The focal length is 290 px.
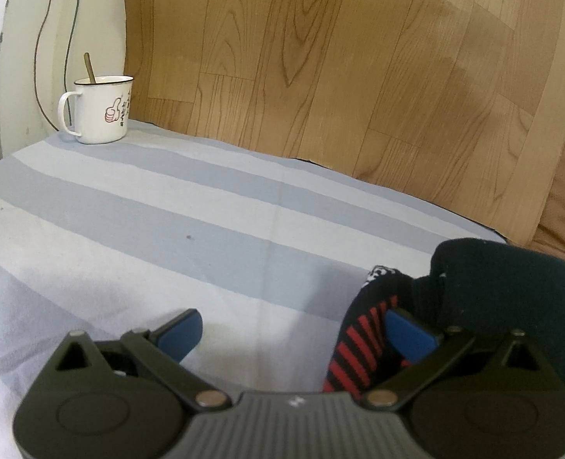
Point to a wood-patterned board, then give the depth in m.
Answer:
[348,75], 0.356 m

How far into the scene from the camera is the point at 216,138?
42.3 centimetres

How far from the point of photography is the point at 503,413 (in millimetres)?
39

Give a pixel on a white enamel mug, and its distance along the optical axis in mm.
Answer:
(101, 110), 301 mm

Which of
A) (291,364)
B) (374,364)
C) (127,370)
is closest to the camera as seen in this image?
(127,370)

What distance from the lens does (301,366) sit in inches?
5.75

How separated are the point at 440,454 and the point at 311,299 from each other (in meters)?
0.16

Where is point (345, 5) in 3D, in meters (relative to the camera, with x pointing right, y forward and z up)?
(0.078, 0.293, 0.300)

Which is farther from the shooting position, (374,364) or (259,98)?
(259,98)

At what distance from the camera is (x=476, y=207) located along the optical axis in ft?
1.33

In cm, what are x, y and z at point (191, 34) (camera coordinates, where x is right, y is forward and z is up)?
(-13.7, 34.3, 28.9)

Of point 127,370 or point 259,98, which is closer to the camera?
point 127,370

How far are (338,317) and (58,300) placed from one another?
0.18 metres

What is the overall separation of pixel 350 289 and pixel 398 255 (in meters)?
0.08

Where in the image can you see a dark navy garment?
(522, 289)

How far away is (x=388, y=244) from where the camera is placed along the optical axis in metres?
0.27

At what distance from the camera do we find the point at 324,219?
0.934ft

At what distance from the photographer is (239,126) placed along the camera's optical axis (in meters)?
0.41

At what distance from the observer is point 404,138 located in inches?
15.32
